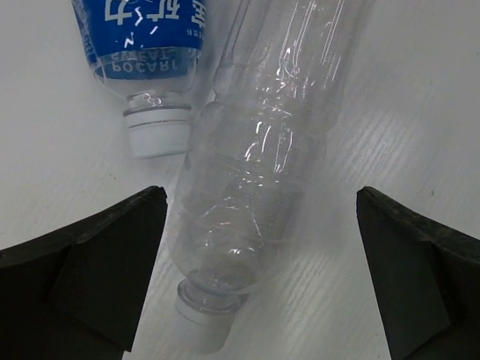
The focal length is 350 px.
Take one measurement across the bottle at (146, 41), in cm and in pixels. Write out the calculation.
True size ≈ 5.3 cm
Edge pixels: (85, 50), (203, 34)
Apparent size = √((203 − 85)² + (50 − 34)²) = 119 px
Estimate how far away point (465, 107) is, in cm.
20.9
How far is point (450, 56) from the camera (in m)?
0.210
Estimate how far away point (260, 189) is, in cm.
17.2
